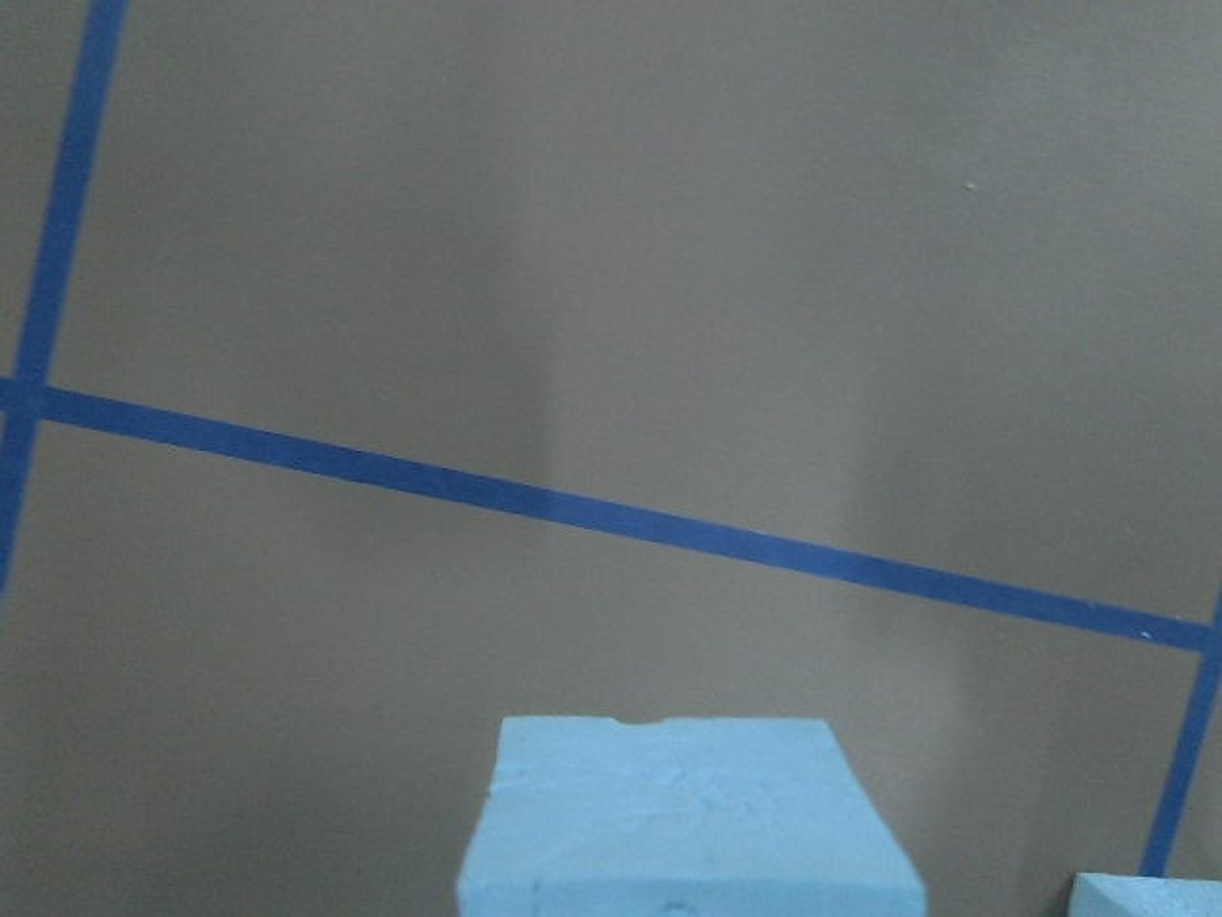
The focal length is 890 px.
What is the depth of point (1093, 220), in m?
0.292
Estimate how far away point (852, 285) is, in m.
0.285
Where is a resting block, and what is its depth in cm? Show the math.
Position in the image: (673, 816)
Endpoints: (482, 816), (877, 816)
Apparent span = 877 - 482 = 395 px
Physical span ≈ 5.3 cm
Depth = focal length × physical span / apparent span = 890 × 5.3 / 395 = 11.9 cm
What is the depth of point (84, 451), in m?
0.264
